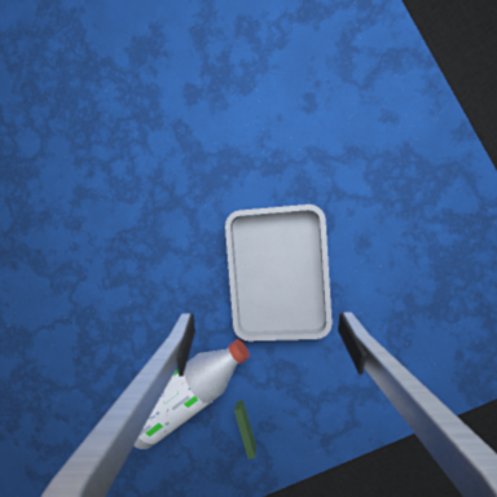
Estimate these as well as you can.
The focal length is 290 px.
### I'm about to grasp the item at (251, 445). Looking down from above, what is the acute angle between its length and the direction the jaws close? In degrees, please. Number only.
74

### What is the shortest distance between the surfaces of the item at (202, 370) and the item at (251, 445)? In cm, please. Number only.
3.5

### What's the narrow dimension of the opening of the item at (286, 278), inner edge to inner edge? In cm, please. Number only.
12.4

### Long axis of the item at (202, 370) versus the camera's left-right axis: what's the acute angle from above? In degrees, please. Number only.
39

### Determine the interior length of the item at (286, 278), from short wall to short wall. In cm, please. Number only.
17.1

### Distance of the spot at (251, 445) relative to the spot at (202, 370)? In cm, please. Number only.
14.7

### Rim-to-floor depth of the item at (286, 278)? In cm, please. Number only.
1.9

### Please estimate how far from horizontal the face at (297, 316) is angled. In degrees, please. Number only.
0

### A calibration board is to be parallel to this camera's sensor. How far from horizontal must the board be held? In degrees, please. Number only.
8

